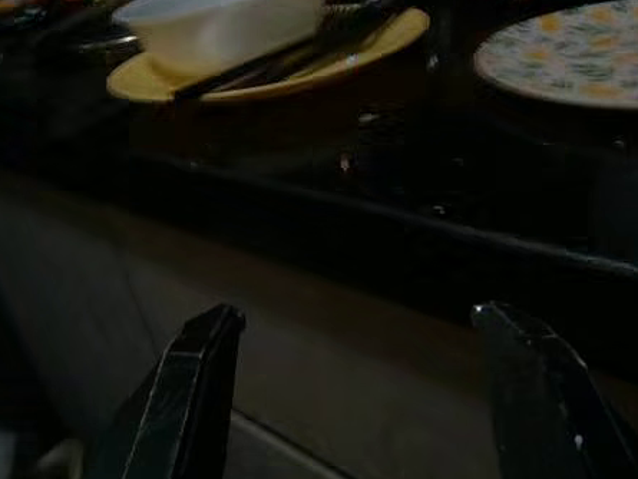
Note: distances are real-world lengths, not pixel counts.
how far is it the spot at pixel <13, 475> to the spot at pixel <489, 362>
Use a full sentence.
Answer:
The estimated distance from the spot at pixel <489, 362> to the spot at pixel <13, 475> is 79.1 cm.
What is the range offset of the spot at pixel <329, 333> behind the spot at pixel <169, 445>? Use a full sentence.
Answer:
Seen from the camera, the spot at pixel <329, 333> lies further off than the spot at pixel <169, 445> by about 25.5 cm.
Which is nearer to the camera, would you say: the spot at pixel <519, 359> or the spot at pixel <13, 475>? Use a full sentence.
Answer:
The spot at pixel <519, 359> and the spot at pixel <13, 475> differ in depth, and the closer of them is the spot at pixel <519, 359>.
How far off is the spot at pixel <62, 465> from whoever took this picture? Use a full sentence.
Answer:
In this image, the depth of the spot at pixel <62, 465> is roughly 76.2 cm.
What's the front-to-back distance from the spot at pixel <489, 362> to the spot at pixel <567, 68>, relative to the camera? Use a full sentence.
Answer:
The spot at pixel <567, 68> sits deeper in the scene than the spot at pixel <489, 362>, by 19.6 cm.
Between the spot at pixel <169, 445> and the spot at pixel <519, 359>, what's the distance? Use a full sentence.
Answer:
A string stretched from the spot at pixel <169, 445> to the spot at pixel <519, 359> would measure 5.4 cm.
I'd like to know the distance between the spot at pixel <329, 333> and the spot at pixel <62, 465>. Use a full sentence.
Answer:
The 3D distance between the spot at pixel <329, 333> and the spot at pixel <62, 465> comes to 61.1 cm.
